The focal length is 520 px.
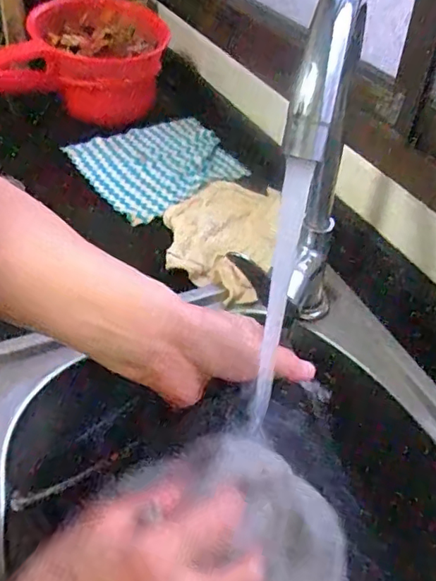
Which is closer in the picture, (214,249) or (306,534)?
(306,534)

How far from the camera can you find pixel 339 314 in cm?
55.8

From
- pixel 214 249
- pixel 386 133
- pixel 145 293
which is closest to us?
pixel 145 293

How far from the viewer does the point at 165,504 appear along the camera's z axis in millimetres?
294

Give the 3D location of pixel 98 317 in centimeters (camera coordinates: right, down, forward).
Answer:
(-6.7, 1.4, 30.5)

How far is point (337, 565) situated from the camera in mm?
341

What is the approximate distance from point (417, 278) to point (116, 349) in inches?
13.91

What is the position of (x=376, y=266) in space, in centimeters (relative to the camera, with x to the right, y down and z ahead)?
(17.8, -2.7, 57.3)

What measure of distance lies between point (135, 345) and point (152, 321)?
16 millimetres

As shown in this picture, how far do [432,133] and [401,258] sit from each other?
136 mm

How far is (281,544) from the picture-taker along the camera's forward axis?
31.6 centimetres

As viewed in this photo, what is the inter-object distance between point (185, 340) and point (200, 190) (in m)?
0.428

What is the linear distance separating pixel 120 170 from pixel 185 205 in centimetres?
13.7

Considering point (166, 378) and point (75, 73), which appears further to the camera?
point (75, 73)

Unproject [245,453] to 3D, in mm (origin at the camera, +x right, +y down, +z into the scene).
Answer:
(17, 95, 322)

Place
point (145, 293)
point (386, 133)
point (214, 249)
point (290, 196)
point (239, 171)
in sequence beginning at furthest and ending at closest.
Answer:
point (239, 171) → point (214, 249) → point (386, 133) → point (145, 293) → point (290, 196)

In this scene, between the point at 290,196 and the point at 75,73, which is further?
the point at 75,73

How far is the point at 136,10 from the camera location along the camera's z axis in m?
0.792

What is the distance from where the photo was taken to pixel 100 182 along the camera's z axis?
72.2 centimetres

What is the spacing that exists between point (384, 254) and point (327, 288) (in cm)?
7.4

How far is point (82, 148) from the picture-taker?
780 mm

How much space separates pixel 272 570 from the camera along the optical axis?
316mm

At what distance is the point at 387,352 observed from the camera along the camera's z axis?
1.694 ft
